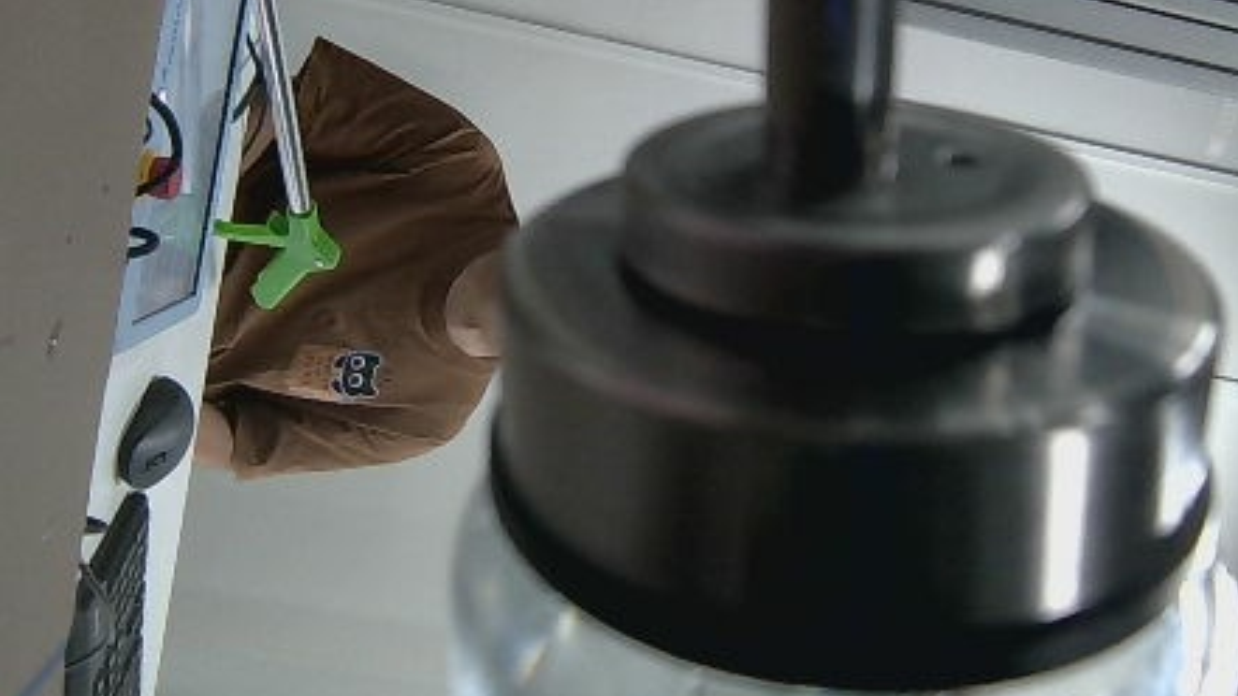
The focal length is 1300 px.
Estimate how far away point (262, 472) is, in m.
1.641
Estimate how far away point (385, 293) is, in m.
1.639
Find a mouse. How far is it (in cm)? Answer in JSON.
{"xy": [155, 439], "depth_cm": 105.9}
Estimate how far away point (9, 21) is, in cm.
41.7
